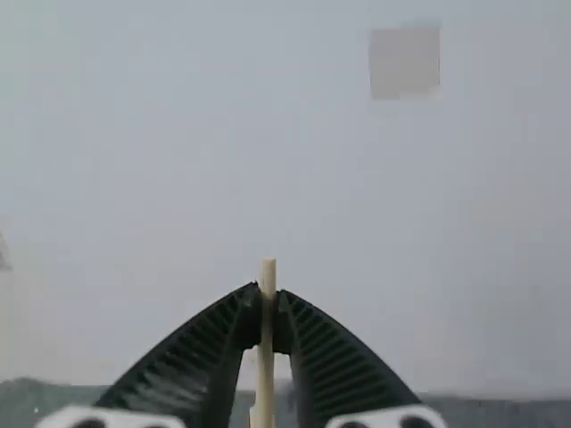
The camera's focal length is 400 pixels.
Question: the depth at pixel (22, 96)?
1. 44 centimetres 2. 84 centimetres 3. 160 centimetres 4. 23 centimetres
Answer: 1

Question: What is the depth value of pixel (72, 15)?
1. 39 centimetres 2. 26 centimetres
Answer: 1

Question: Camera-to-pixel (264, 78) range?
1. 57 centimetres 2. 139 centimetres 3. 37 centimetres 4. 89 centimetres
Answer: 3

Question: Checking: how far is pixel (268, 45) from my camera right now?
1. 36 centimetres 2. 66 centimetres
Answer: 1

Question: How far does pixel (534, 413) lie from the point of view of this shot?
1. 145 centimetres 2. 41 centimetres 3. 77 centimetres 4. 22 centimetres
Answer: 2

